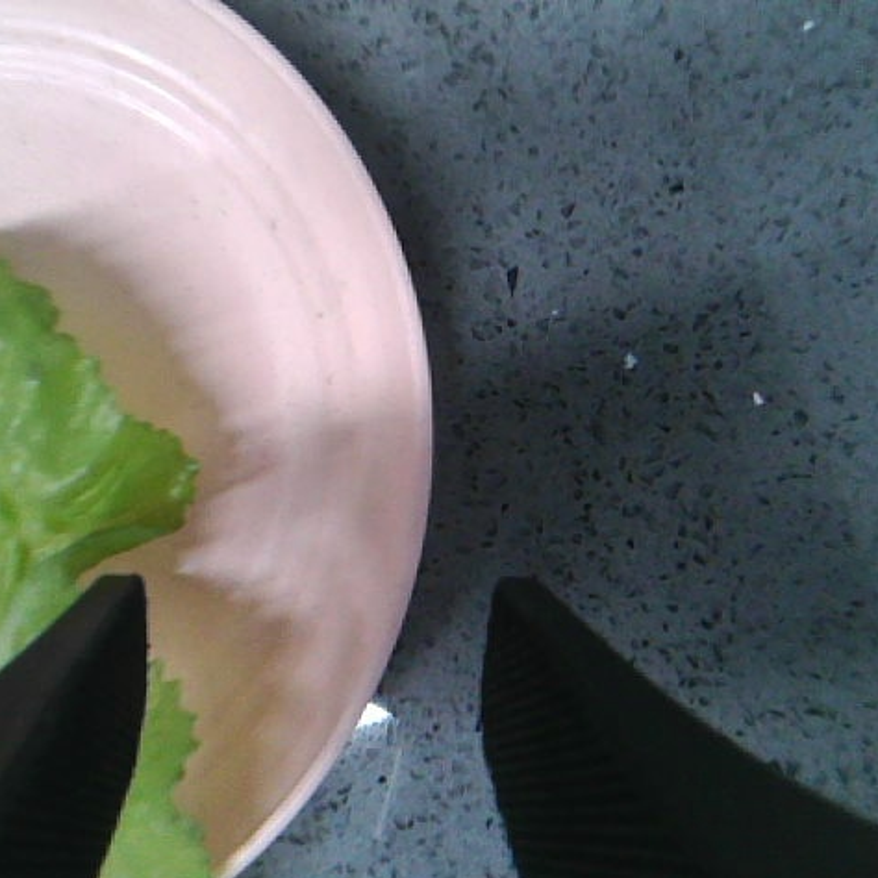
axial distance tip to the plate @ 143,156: 87 millimeters.
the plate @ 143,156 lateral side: Left.
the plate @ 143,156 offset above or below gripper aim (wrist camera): Up: 53 millimeters.
